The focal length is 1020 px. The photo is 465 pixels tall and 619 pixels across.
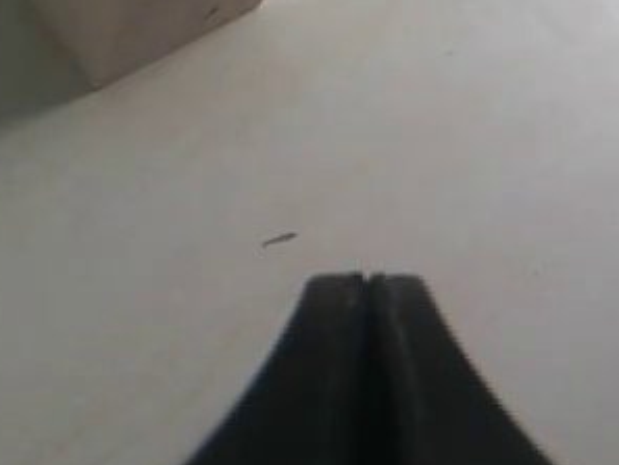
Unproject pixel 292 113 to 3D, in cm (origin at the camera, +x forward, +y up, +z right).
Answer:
(40.0, 4.6, -0.7)

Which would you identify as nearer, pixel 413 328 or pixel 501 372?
pixel 413 328

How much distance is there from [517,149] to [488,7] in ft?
0.222

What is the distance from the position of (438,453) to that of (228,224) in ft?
0.985

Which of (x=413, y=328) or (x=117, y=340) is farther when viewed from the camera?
(x=117, y=340)

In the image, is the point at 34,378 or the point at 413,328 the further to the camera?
the point at 34,378

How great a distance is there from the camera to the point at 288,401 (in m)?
0.090

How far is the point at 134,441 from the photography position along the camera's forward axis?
0.349 metres

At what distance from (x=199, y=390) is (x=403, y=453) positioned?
28.2 centimetres

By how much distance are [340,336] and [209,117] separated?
0.296 metres

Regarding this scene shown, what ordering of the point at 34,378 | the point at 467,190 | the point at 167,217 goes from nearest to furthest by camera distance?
the point at 34,378 → the point at 167,217 → the point at 467,190

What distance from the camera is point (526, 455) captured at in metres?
0.083

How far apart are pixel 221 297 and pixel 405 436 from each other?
0.945 feet

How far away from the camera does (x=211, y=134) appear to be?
38.8 centimetres

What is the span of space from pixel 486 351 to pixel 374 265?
53 mm

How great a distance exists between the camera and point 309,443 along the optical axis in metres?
0.084

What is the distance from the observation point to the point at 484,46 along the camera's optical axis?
436mm

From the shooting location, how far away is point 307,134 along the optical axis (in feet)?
1.308

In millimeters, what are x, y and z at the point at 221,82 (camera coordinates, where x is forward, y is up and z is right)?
(395, 58, -34)

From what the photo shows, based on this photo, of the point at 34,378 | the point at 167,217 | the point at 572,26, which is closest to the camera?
the point at 34,378

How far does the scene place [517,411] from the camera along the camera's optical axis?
39.1 centimetres

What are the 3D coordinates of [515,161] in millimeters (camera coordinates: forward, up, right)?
(423, 29, 86)

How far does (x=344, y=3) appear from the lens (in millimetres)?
422
